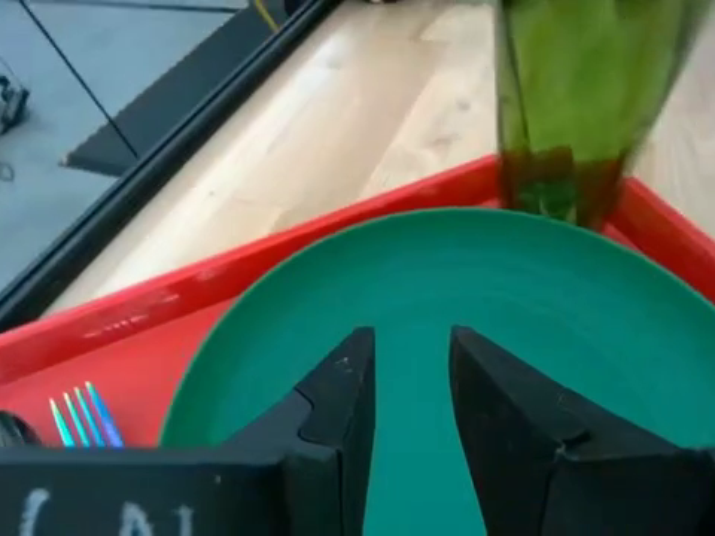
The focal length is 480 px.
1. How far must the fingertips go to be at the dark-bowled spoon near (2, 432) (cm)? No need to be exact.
Distance from the claw tips to the dark-bowled spoon near (2, 432) is estimated at 23 cm.
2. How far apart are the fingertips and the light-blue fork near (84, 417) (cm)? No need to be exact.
Right now, the light-blue fork near (84, 417) is 22 cm from the gripper tips.
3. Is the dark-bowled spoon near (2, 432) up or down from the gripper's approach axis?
In the gripper's frame, pointing straight at the dark-bowled spoon near (2, 432) requires the gripper to move down.
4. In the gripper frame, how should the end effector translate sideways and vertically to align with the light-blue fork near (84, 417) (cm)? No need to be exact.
In gripper coordinates, pointing the fingers straight at the light-blue fork near (84, 417) calls for a shift of 16 cm left and 10 cm down.
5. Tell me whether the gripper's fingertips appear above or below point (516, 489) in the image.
The gripper's fingertips appear above point (516, 489) in the image.
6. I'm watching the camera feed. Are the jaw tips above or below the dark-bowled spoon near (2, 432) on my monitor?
The jaw tips appear above the dark-bowled spoon near (2, 432) in the photo.
